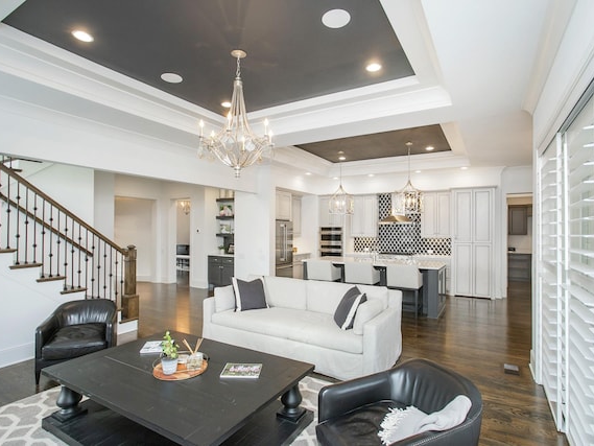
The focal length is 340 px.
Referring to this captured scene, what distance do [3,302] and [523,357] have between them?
19.3ft

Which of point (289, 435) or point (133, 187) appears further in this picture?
point (133, 187)

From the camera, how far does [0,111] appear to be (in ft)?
11.7

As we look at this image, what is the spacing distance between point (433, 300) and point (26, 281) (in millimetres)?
5671

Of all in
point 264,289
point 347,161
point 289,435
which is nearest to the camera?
point 289,435

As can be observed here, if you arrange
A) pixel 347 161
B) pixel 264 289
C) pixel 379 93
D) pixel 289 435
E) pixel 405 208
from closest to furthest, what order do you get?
pixel 289 435 < pixel 379 93 < pixel 264 289 < pixel 405 208 < pixel 347 161

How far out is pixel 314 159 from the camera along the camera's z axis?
7.61 meters

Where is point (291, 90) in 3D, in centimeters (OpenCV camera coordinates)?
(-6, -155, 395)

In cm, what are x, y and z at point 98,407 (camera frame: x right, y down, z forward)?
(-155, 145, 269)

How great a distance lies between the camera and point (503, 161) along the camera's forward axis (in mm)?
6468

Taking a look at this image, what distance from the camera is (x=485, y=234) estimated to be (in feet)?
23.7

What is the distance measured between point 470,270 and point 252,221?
4880mm

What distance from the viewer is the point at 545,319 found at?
2974mm

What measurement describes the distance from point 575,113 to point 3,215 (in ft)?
20.9

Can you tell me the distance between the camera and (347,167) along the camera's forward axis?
8343 millimetres

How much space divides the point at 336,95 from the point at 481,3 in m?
2.20

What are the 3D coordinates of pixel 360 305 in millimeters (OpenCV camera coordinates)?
(638, 822, 3364)

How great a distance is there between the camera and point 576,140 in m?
2.06

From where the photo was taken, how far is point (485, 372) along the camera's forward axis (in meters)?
3.50

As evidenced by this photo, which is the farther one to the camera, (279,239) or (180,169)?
(279,239)

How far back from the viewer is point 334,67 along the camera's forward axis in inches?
133

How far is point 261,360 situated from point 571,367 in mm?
2144

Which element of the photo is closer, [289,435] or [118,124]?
[289,435]
